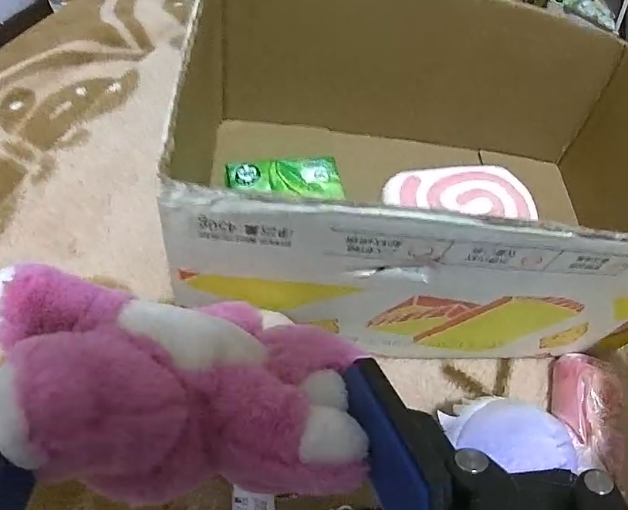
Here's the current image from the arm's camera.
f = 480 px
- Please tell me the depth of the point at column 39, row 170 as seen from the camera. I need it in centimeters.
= 23.8
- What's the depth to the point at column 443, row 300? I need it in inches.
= 6.4
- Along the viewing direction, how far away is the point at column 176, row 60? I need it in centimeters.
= 31.5
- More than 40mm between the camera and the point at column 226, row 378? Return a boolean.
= True
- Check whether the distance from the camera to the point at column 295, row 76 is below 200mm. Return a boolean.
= False
